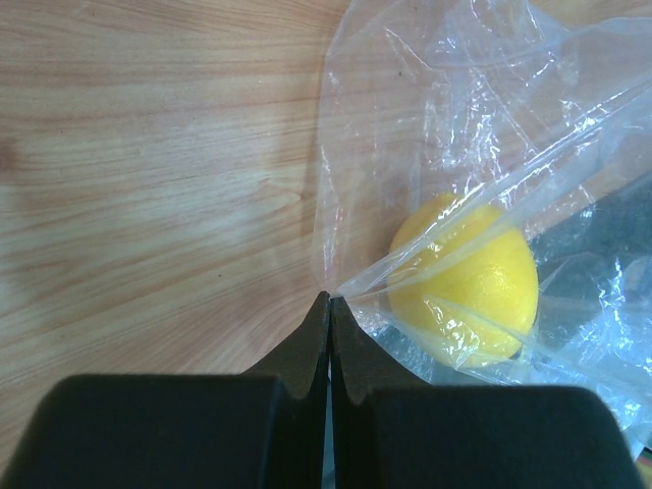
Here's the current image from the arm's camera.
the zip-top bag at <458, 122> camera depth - 8.0 inches
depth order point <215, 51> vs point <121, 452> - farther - point <215, 51>
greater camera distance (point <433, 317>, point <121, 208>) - point <433, 317>
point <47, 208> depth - 4.3 inches
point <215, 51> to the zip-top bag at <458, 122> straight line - 5.1 inches
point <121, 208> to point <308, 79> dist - 3.2 inches
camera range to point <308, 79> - 5.9 inches
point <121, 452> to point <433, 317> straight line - 6.0 inches
